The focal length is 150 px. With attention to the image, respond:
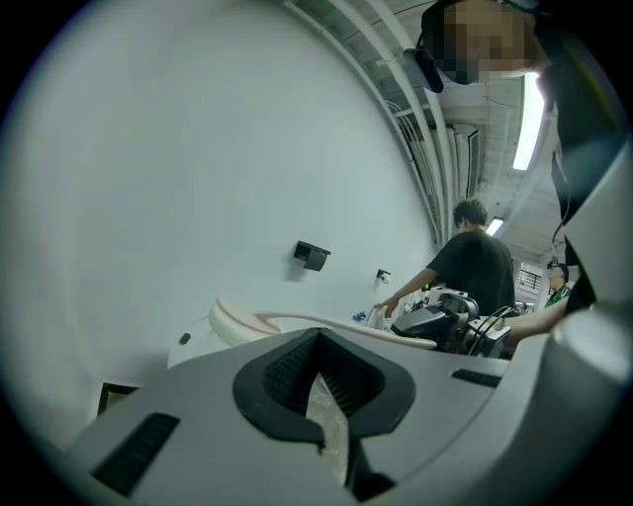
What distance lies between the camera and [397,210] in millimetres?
1538

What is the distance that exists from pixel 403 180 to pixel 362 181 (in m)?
0.875

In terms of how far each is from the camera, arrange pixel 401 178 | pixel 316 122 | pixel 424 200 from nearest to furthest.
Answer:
pixel 316 122, pixel 401 178, pixel 424 200

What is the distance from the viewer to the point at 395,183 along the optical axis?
4.634 feet

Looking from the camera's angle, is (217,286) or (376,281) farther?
(376,281)

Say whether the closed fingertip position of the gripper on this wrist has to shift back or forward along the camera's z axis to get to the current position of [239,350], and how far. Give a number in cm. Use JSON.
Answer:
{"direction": "back", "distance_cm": 3.8}

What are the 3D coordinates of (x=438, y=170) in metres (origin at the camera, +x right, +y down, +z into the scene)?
(1.649, -1.105, 1.506)

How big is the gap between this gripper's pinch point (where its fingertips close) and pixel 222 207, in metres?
0.646

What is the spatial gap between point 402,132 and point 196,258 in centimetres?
206.5

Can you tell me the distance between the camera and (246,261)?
0.671 m

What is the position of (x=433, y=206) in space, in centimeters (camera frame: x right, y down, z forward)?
(221.5, -88.2, 229.5)

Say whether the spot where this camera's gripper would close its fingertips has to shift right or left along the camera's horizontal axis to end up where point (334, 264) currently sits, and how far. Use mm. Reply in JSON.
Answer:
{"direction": "right", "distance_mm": 135}

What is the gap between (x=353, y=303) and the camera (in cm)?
134.6

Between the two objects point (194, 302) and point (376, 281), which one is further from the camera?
point (376, 281)

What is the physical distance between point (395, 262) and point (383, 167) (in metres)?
1.140

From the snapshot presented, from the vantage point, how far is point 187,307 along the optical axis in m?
0.527

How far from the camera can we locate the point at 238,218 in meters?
0.611

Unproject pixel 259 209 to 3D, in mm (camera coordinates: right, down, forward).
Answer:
(-256, -207, 660)

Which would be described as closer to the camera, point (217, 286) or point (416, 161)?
point (217, 286)

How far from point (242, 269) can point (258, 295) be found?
169 mm

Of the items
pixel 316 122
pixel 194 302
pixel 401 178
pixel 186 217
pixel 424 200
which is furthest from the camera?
pixel 424 200

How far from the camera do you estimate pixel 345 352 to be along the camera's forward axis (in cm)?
7.6

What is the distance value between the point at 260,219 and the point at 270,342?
0.668 meters

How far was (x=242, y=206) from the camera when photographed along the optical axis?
610 mm

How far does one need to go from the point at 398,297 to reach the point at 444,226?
3288 mm

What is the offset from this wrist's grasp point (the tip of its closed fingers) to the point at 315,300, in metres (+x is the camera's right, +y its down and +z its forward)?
(-0.006, 0.280, 0.905)

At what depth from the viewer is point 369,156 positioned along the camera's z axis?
107.3cm
